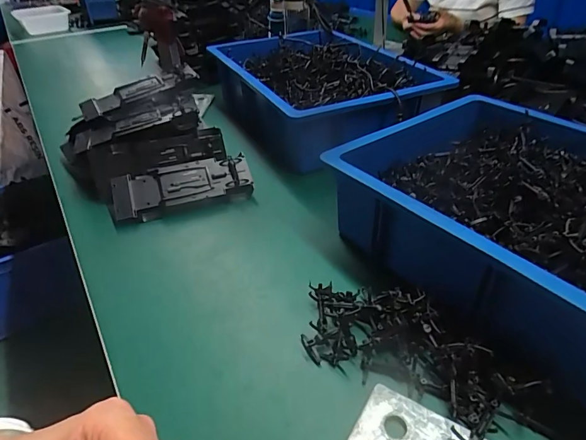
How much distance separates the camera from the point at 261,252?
1.679 feet

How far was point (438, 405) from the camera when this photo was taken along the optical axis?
34.4 cm

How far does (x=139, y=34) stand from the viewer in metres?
1.57

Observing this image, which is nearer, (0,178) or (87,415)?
(87,415)

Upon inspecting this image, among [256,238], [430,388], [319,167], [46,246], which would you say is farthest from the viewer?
[46,246]

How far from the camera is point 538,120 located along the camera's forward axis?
1.766ft

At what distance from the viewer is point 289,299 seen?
0.45 meters

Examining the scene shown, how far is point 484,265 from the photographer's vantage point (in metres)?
0.33

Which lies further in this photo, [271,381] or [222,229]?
[222,229]

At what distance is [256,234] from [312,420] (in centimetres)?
26.6

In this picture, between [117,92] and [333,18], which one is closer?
[117,92]

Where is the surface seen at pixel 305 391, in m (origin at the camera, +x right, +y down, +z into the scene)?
(0.012, 0.152, 0.357)

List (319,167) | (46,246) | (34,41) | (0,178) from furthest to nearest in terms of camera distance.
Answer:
1. (0,178)
2. (34,41)
3. (46,246)
4. (319,167)

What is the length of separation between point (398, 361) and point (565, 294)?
0.481 ft

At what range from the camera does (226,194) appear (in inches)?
23.26

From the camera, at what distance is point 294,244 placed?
52.0 cm

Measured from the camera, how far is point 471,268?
1.121 feet

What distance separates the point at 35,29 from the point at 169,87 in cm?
147.8

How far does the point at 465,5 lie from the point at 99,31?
1.43 meters

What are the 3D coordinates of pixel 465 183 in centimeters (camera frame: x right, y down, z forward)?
(19.7, -4.1, 45.6)

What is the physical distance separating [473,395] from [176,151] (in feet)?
1.64

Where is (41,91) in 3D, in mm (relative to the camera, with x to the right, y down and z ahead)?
(-670, -341, 1066)

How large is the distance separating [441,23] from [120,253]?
1159 millimetres
